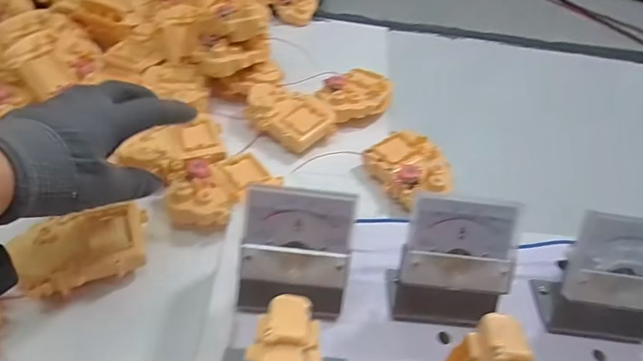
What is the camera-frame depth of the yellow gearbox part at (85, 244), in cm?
36.1
